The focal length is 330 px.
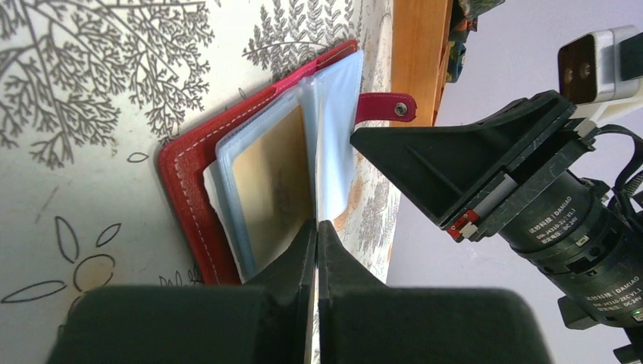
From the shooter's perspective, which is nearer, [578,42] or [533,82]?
[578,42]

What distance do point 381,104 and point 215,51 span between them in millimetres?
129

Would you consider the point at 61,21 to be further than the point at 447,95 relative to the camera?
No

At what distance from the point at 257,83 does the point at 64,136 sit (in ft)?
0.232

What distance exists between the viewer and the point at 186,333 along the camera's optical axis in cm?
3.1

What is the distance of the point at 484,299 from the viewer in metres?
0.033

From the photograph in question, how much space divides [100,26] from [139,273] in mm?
60

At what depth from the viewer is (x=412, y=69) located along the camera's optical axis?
1.111ft

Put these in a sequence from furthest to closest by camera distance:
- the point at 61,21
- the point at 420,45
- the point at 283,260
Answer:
1. the point at 420,45
2. the point at 283,260
3. the point at 61,21

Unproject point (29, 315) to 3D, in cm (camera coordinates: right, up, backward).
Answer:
(-5.8, -2.6, -6.4)

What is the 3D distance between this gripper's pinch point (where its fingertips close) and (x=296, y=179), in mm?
24

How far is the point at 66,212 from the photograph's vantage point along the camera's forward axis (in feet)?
0.219

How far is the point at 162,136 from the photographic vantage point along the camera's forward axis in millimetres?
87

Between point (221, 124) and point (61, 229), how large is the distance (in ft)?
0.172

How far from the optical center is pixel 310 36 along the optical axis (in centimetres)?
15.7

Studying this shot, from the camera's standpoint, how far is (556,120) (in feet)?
0.585

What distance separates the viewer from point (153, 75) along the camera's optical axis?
8.1 centimetres

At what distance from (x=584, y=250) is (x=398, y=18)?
0.250 meters

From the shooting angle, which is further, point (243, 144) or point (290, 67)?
point (290, 67)

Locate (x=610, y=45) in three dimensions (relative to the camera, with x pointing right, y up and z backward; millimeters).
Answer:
(165, 80, -186)

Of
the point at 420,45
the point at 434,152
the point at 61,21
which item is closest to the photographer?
the point at 61,21

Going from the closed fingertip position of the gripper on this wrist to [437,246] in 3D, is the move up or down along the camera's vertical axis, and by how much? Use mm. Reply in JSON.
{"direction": "down", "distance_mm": 104}

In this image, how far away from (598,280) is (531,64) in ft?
1.742

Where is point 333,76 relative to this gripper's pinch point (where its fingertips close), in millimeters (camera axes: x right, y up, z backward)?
(7, 75, -21)

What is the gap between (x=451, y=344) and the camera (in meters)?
0.030

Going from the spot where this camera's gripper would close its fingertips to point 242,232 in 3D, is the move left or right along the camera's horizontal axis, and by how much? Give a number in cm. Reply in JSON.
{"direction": "left", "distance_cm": 2.6}

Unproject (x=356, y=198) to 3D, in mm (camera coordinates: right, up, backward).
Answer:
(30, -12, -297)
